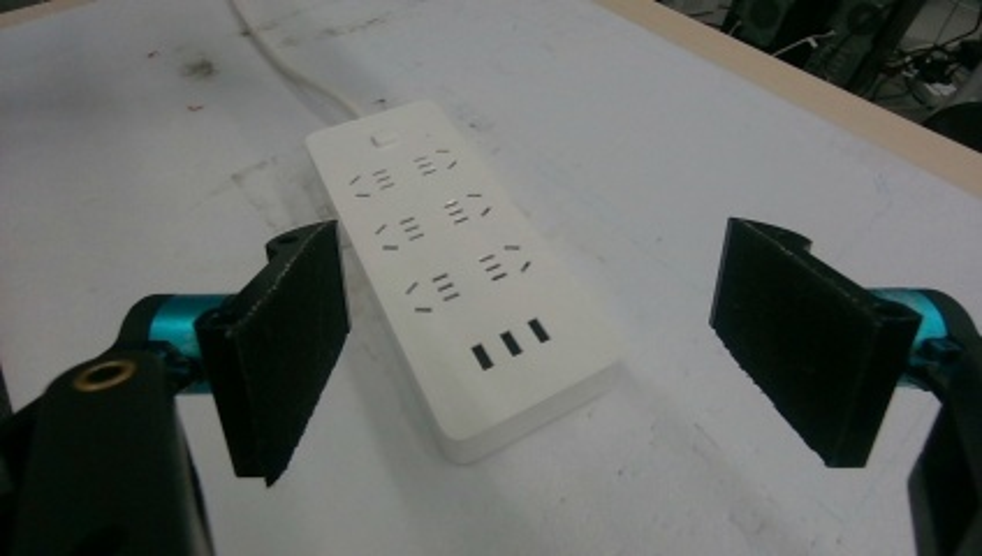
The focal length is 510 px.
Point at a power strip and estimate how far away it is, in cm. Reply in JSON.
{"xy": [506, 341], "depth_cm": 21.6}
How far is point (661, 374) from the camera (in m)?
0.240
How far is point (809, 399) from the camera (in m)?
0.085
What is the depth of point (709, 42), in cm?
45.1
